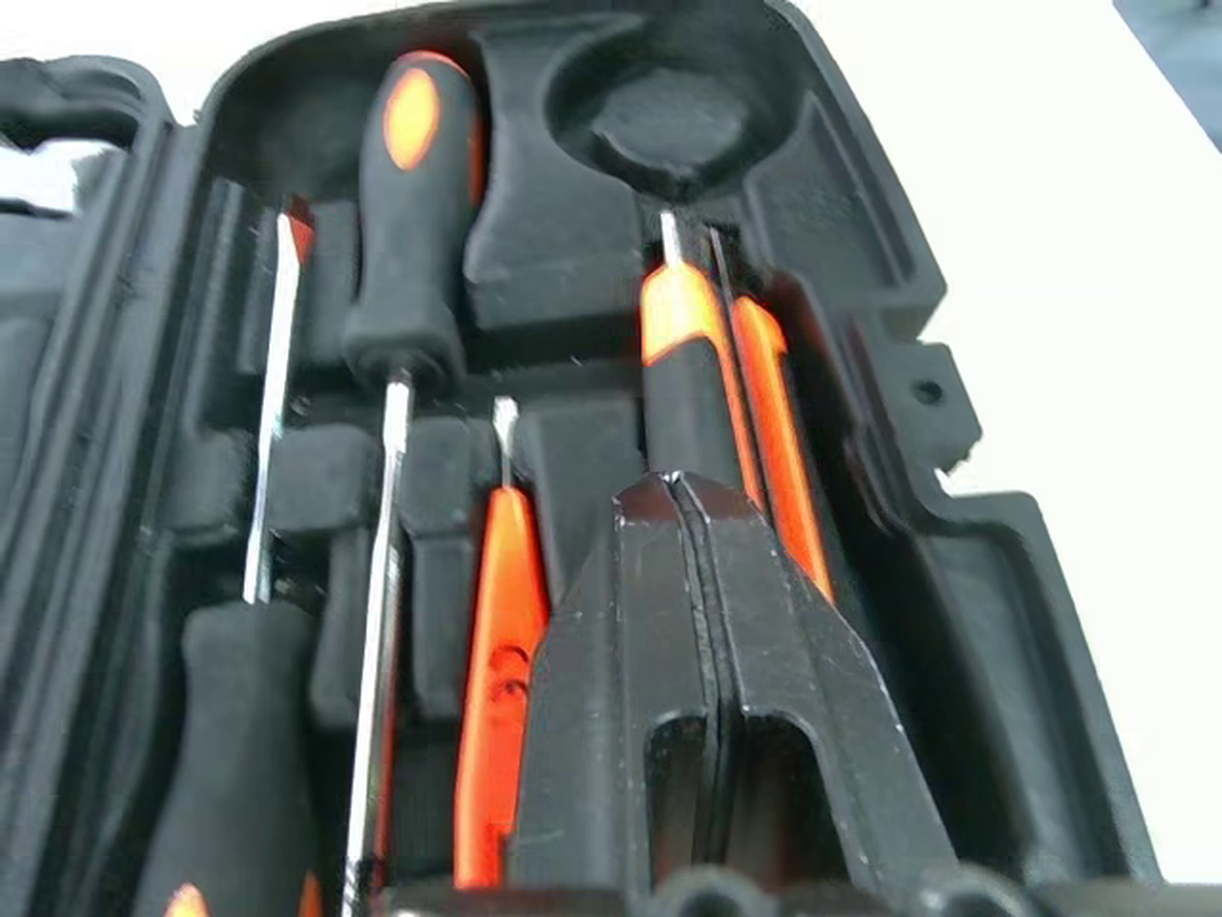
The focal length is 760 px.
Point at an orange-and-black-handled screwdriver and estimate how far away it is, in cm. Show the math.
Location: (697, 425)
Edges: (645, 373), (733, 356)
Apparent size = sqrt((733 - 645)**2 + (373 - 356)**2) = 90 px
Actual size ~ 1.5 cm
Distance = focal length * actual size / apparent size = 760 * 1.5 / 90 = 12.7 cm
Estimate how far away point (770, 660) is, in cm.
6.0
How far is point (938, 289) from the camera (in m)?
0.13
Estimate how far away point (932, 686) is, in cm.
11.0
